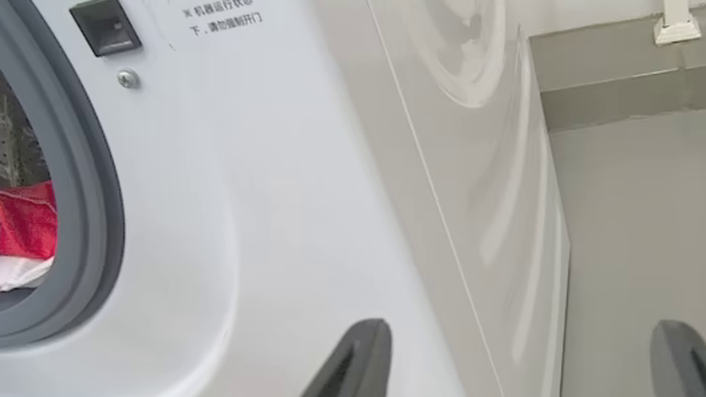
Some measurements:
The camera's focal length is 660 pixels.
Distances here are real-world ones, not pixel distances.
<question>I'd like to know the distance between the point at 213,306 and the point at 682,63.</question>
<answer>89.3 cm</answer>
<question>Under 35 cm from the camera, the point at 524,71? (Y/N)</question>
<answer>N</answer>
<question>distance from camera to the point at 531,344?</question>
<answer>50.8 cm</answer>
